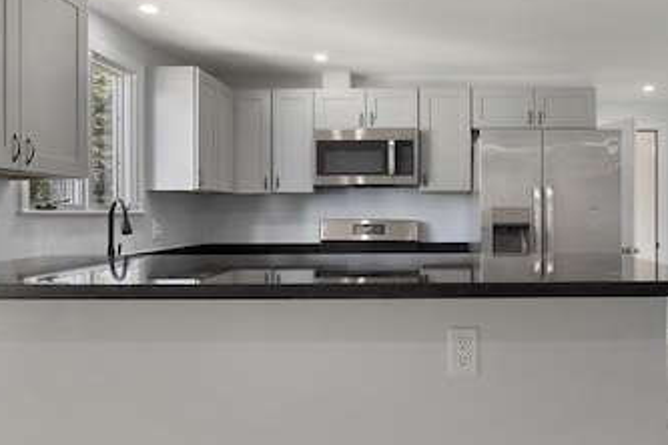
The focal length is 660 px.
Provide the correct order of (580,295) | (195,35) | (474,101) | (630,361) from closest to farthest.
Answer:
(580,295) → (630,361) → (195,35) → (474,101)

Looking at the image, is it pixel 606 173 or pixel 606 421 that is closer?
pixel 606 421

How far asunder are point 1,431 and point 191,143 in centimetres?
261

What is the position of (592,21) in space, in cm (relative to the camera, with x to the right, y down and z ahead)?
(146, -114, 353)

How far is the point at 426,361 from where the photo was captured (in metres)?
1.74

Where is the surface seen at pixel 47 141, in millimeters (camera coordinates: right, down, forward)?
(-1019, -297, 2544)

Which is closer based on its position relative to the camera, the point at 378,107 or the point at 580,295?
the point at 580,295

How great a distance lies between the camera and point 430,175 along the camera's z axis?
16.4 feet

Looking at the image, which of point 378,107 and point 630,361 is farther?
point 378,107

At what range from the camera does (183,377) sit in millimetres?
1821

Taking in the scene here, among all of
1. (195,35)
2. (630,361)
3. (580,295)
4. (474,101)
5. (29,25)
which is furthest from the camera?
(474,101)

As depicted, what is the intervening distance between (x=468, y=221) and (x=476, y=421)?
12.4 feet

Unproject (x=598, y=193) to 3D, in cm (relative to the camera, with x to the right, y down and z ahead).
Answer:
(196, -21, 464)

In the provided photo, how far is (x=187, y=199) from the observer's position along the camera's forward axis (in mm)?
5101

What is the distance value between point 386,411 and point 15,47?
1.69 m

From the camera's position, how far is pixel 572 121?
16.0 feet

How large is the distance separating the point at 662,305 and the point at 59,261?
182 centimetres

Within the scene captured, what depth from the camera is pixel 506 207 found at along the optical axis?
15.5 feet

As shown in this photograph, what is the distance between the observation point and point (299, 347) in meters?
1.78

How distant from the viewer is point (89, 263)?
6.99 ft

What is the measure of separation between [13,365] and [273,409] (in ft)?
2.28

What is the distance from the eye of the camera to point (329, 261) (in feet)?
6.88

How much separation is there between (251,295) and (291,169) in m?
3.70
